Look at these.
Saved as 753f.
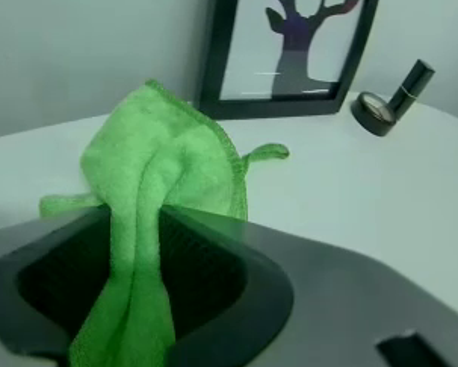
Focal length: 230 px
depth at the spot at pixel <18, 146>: 111 millimeters
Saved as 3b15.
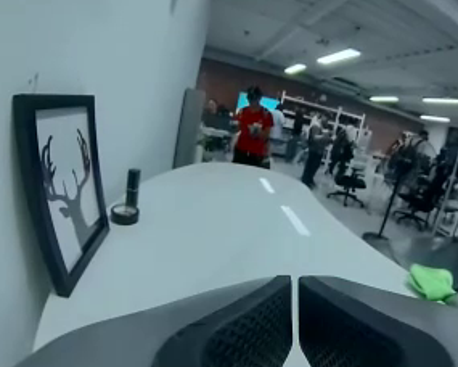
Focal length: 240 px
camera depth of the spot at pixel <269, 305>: 87 millimeters
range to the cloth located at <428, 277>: 313 millimeters
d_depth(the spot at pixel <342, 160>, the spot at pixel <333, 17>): 878 millimeters
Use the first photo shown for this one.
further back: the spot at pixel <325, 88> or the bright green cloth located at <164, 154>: The spot at pixel <325, 88>
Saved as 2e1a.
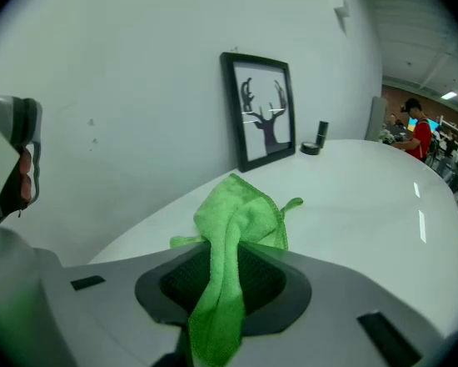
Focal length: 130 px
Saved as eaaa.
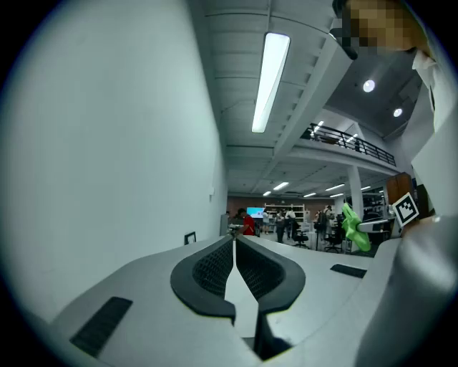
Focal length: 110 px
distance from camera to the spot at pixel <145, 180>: 322 millimeters
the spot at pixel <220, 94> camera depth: 1205 millimeters
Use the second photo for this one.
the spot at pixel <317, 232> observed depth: 510 millimeters
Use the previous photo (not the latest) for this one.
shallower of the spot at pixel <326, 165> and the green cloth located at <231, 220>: The green cloth located at <231, 220>
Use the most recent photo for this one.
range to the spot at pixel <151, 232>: 341 millimeters
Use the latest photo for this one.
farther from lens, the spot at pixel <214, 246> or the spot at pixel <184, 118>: The spot at pixel <184, 118>
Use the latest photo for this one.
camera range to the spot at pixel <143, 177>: 311 millimeters
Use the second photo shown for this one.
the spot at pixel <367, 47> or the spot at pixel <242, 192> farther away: The spot at pixel <367, 47>
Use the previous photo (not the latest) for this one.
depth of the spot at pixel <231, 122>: 220 millimeters
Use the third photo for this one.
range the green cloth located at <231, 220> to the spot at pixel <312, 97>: 402 millimeters
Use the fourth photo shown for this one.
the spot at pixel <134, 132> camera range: 249 millimeters
